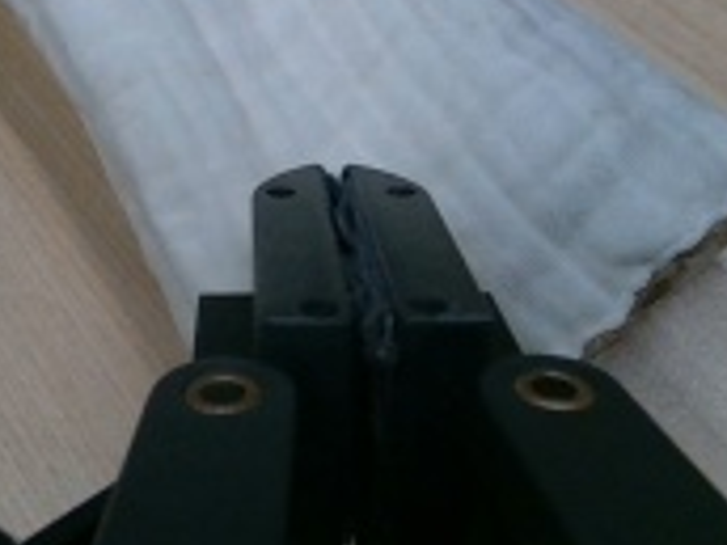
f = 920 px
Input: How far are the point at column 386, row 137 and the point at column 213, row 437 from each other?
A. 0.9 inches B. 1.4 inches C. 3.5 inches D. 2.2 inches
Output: D
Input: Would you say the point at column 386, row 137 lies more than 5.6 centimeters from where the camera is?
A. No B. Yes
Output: B
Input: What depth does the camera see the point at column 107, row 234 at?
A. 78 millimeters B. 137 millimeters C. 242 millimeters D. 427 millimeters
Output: B
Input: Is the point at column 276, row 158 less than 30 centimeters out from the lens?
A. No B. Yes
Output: B
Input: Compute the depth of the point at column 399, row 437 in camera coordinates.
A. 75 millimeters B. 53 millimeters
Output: A
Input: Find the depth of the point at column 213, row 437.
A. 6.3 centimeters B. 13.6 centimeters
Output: A
